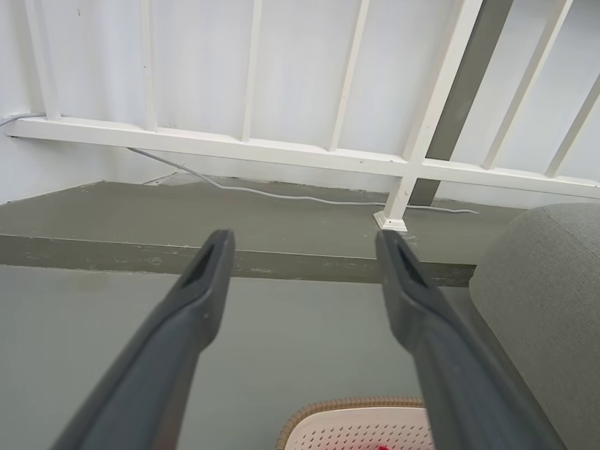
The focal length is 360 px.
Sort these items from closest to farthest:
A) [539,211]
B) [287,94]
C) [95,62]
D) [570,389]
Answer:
[570,389], [539,211], [95,62], [287,94]

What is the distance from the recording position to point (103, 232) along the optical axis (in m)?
0.717

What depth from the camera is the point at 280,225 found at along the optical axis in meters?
0.855

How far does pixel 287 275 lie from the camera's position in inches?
31.28

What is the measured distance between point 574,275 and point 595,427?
195 mm

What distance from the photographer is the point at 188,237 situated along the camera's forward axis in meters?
0.755

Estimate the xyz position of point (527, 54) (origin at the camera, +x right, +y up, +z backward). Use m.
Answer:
(0.591, 0.444, -0.914)

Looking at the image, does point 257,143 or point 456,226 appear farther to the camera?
point 456,226

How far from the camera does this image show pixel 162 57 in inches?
33.98

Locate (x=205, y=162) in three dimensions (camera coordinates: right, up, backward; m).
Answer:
(-0.263, 0.176, -0.991)

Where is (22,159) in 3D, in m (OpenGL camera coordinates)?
(-0.580, 0.137, -0.718)

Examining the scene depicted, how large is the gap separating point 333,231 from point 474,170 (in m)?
0.368

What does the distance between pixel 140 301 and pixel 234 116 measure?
0.537 meters

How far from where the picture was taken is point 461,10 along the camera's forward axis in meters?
0.669

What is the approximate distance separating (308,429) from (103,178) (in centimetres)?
77.7

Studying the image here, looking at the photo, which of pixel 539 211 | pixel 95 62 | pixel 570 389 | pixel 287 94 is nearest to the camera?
pixel 570 389

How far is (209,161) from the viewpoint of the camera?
0.994 metres

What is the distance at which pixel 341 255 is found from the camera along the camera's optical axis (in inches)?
31.27

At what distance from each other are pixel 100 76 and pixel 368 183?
2.476 feet

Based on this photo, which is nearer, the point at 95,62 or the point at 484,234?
the point at 95,62

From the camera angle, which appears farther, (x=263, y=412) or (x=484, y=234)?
(x=484, y=234)

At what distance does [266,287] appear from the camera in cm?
77.1

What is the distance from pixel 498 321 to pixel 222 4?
0.887 metres
